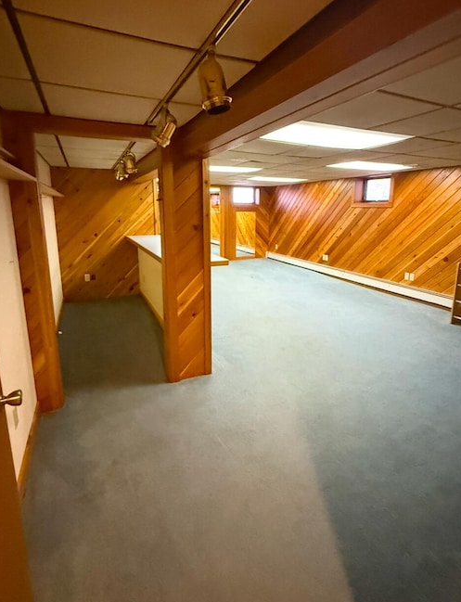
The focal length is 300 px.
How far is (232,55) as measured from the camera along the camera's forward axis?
108 centimetres

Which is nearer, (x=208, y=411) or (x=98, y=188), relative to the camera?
(x=208, y=411)

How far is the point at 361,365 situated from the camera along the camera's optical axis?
10.00ft

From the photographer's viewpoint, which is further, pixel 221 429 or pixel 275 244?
pixel 275 244

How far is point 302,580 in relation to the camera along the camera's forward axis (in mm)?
1374

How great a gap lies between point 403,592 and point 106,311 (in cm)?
414

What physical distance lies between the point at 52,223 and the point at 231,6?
4.17 m

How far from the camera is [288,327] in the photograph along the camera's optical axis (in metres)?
3.94

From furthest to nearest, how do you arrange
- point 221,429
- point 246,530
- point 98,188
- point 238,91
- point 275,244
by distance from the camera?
point 275,244 > point 98,188 > point 221,429 > point 246,530 > point 238,91

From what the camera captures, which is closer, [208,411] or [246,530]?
[246,530]

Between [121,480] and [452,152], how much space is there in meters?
3.93

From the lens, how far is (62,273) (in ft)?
15.4

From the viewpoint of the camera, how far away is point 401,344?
3.48 meters

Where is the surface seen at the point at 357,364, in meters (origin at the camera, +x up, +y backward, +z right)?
(-0.59, -3.08, 1.26)

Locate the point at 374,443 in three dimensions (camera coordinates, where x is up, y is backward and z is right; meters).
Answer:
(-0.91, -2.10, 0.94)

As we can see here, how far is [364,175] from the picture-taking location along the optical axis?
5061 millimetres

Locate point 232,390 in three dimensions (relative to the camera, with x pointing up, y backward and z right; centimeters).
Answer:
(-72, -265, 2)

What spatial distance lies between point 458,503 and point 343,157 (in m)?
3.04

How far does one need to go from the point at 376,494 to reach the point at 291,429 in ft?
2.01

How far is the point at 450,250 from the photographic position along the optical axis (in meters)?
4.27

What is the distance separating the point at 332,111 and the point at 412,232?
3.82 m

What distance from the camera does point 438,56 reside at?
72 cm

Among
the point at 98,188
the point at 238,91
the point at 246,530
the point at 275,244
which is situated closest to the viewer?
the point at 238,91
